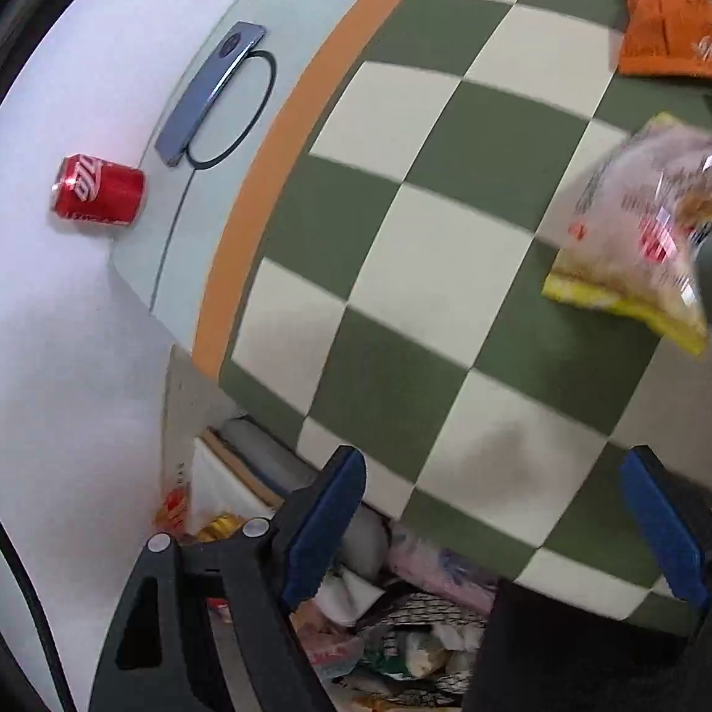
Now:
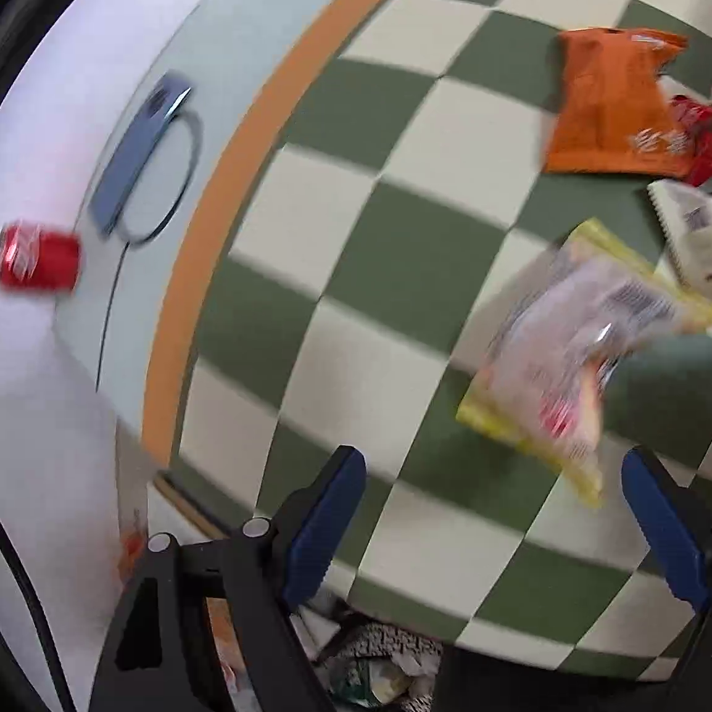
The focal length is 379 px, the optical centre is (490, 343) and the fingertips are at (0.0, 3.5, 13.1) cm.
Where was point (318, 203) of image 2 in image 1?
[401, 104]
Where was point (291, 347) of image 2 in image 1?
[367, 235]
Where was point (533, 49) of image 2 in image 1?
out of view
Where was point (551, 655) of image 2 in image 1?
[623, 601]
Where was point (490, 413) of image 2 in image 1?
[579, 279]
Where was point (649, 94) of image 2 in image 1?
[704, 10]
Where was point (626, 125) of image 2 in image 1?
[688, 34]
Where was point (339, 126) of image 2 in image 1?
[420, 44]
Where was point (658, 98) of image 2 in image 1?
out of view
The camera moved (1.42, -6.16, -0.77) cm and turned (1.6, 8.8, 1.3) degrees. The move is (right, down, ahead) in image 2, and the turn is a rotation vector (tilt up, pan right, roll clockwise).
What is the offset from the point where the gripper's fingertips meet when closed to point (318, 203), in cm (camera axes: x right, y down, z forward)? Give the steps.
In image 1: (401, 104)
Lens distortion: too large to triangulate
Estimated depth ≈ 20.6 cm
Right of the camera ≈ -10.6 cm
Down from the camera ≈ -8.7 cm
From the fingertips = (right, down, depth) − fingertips = (-10.6, -8.7, 20.6) − (0.0, 3.5, 13.1) = (-10.6, -12.2, 7.5) cm
Between the fingers? no
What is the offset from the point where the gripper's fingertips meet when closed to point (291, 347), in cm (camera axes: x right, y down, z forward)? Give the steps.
In image 1: (367, 235)
Lens distortion: too large to triangulate
Estimated depth ≈ 21.2 cm
Right of the camera ≈ -12.3 cm
Down from the camera ≈ 0.2 cm
From the fingertips = (right, down, depth) − fingertips = (-12.3, 0.2, 21.2) − (0.0, 3.5, 13.1) = (-12.3, -3.3, 8.1) cm
Between the fingers? no
